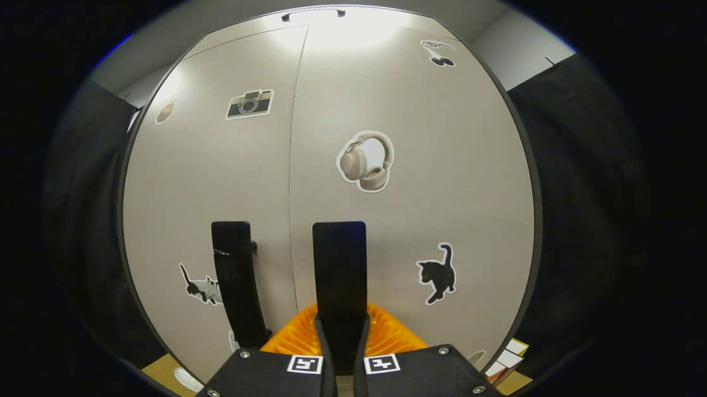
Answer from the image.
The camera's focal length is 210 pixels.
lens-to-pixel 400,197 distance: 16.4 cm.
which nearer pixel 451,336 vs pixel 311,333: Pixel 311,333.
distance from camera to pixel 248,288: 11.2 cm.
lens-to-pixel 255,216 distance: 15.6 cm.
